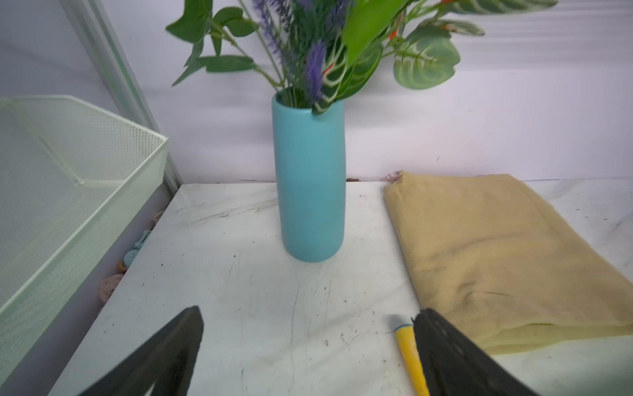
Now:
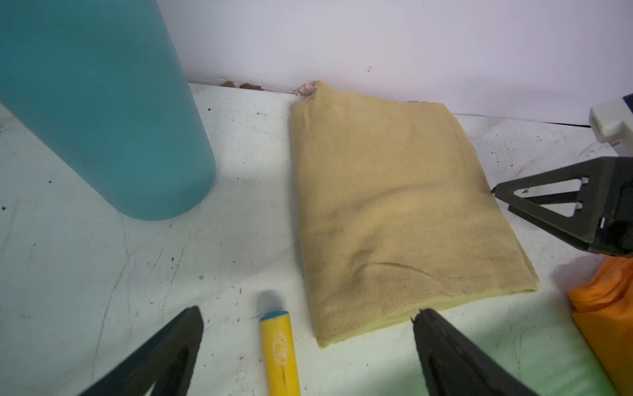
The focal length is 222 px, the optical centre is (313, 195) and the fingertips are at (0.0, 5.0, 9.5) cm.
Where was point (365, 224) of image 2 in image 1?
[463, 264]
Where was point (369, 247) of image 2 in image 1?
[471, 281]
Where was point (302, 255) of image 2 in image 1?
[416, 288]
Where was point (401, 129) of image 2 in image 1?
[475, 196]
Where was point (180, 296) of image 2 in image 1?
[334, 312]
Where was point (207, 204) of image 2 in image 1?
[340, 254]
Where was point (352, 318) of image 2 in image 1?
[471, 328]
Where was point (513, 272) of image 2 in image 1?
[627, 304]
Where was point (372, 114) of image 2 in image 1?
[448, 187]
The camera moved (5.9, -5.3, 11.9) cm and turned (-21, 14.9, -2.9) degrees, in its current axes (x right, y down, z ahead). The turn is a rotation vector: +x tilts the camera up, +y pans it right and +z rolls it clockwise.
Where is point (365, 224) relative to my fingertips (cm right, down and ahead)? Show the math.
In image 1: (463, 264)
Lens distortion: small, but non-square pixels can throw off triangulation
Depth ≈ 22.3 cm
Right of the camera ≈ 5.2 cm
Down from the camera ≈ 2.7 cm
From the fingertips = (right, down, depth) - fingertips = (5.2, 2.7, 22.3) - (0.0, 5.0, 9.5) = (5.2, -2.3, 12.8) cm
Between the fingers? no
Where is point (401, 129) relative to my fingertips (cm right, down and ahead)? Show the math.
In image 1: (475, 196)
Lens distortion: small
Corrected for the turn = (475, 196) rotated by (21, -14.9, 2.9) degrees = (407, 123)
Shift in x = 407 - 401 = 6 px, too small to triangulate
Depth ≈ 29.3 cm
Right of the camera ≈ 11.6 cm
Down from the camera ≈ -8.1 cm
From the fingertips = (right, down, depth) - fingertips = (11.6, -8.1, 29.3) - (0.0, 5.0, 9.5) = (11.6, -13.1, 19.8) cm
Between the fingers? no
